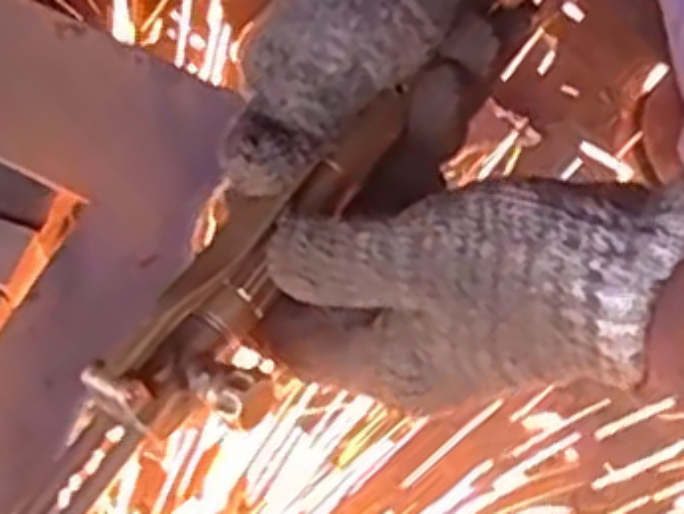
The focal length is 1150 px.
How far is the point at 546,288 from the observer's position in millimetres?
340

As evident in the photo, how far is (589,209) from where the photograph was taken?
1.128 feet

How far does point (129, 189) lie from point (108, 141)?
0.079 ft

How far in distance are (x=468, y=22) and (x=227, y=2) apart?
0.20m

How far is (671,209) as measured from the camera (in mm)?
336

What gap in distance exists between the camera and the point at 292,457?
48.0cm

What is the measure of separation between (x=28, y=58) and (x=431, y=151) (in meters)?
0.18

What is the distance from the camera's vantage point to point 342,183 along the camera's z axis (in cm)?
41.5

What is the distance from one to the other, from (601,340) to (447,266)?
5.0 centimetres

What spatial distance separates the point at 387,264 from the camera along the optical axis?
0.36m

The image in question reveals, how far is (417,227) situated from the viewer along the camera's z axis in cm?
35.1

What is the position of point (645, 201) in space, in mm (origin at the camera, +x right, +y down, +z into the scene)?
(90, -16, 343)

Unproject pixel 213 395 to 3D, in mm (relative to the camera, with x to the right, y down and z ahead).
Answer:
(-41, 44, 366)

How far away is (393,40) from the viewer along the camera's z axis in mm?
397

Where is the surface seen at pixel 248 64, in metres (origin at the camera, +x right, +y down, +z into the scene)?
(-0.033, -0.068, 0.416)

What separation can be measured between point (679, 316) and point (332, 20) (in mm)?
151

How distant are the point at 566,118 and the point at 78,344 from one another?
25.5cm

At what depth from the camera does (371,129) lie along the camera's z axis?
1.384 feet
